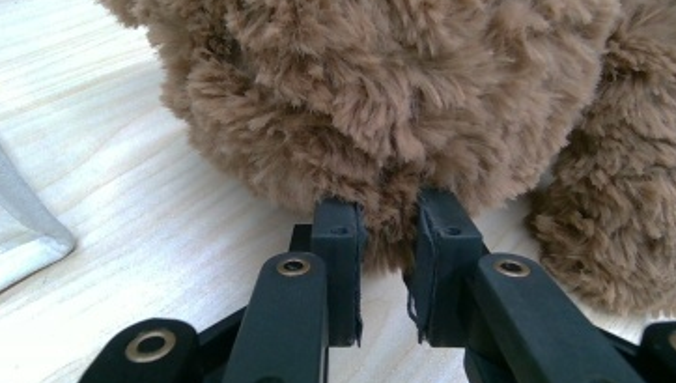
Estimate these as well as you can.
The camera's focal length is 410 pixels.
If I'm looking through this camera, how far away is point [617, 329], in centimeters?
~14.8cm
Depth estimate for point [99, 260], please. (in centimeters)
~14.6cm
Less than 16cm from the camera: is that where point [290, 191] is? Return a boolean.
true
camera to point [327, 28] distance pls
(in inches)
~3.1in
